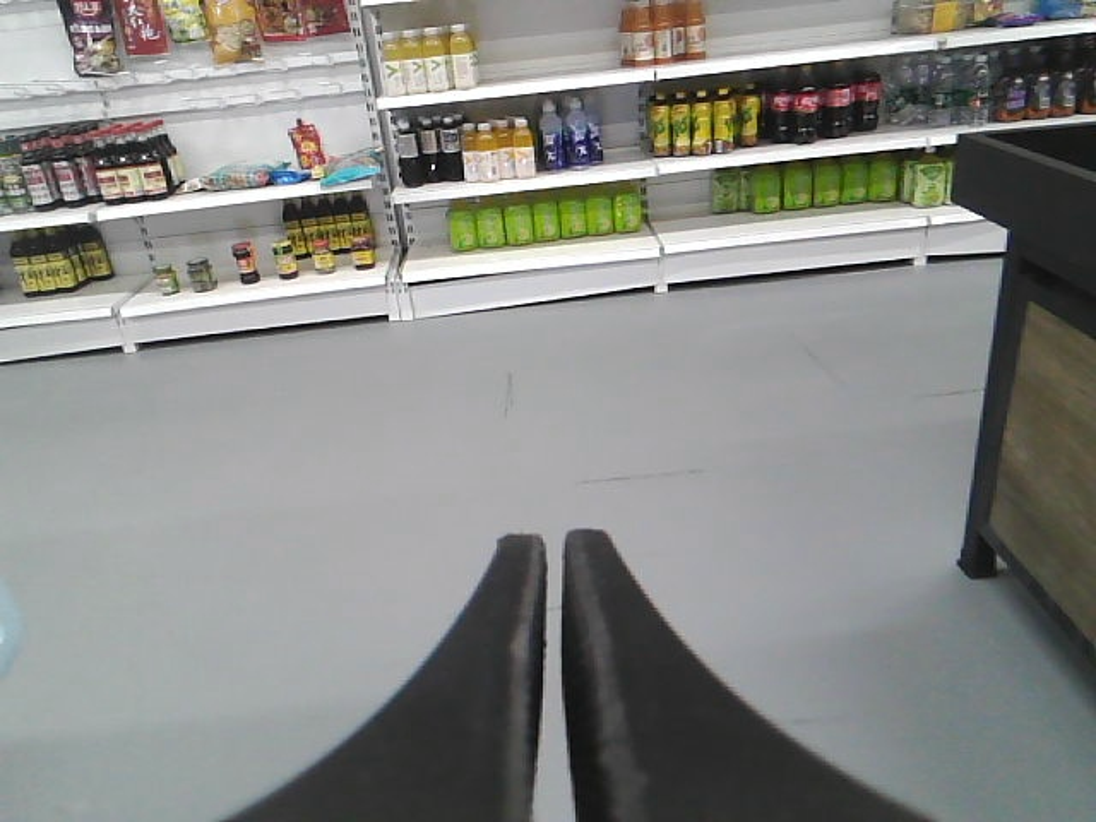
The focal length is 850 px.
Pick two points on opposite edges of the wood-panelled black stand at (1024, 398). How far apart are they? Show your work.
Actual size ≈ 69.1 cm
Edge pixels: (1024, 131), (1024, 581)
Size in the image = 581 - 131 = 450 px
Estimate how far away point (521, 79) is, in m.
2.900
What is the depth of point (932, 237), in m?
2.924
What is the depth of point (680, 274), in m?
2.932
